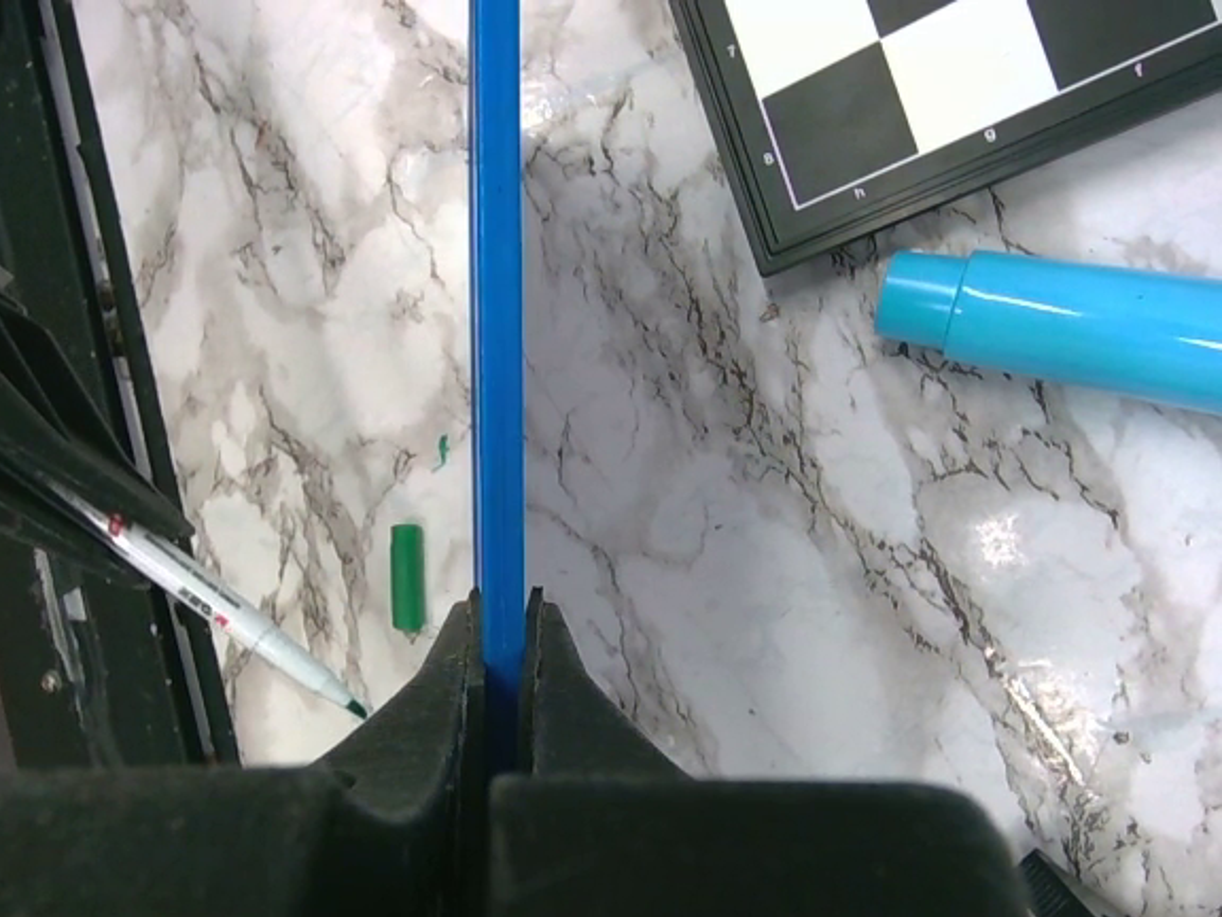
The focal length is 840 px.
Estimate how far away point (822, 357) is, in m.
0.27
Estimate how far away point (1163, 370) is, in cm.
20.8
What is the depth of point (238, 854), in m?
0.03
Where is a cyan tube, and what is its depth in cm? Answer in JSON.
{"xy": [1121, 330], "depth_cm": 20.9}
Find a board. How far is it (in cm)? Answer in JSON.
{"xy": [862, 115], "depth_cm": 24.0}
